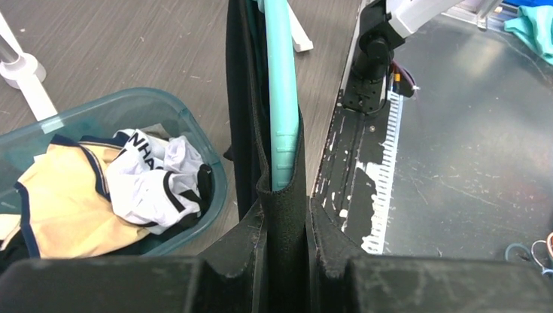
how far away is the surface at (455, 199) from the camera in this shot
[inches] Around 21.9 inches
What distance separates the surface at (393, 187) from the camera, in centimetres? Around 55.6 centimetres
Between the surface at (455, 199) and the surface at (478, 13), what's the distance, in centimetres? Around 50.6 centimetres
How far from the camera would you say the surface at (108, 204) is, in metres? Around 0.430 metres
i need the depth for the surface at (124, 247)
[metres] Around 0.406 metres
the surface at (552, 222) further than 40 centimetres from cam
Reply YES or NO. YES
